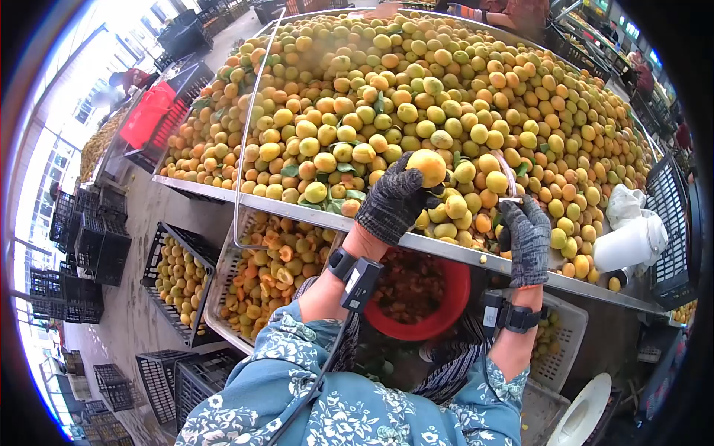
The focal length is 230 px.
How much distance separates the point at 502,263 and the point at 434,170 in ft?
0.73

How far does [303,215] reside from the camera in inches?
16.81

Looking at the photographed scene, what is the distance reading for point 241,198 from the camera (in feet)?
1.52

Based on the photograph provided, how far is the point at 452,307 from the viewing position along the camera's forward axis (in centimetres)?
53.9

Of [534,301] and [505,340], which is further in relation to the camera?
[505,340]

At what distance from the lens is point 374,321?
0.57m

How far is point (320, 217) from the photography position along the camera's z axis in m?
0.42

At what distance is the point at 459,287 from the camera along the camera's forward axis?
0.55m

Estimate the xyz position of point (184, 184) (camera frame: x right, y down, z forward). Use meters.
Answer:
(-0.491, -0.152, 0.512)

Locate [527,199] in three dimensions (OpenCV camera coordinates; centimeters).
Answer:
(24.2, -5.3, 25.2)

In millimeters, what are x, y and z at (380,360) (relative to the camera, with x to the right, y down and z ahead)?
(89, 440, 725)

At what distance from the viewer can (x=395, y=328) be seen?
57.8cm

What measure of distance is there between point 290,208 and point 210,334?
27.64 inches

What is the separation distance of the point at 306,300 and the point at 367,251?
0.11 meters

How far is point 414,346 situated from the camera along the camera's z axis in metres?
0.73

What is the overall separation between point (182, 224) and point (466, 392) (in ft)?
4.61

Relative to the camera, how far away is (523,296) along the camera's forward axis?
23.4 cm

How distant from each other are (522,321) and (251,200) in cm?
53.9

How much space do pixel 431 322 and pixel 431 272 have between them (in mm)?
158
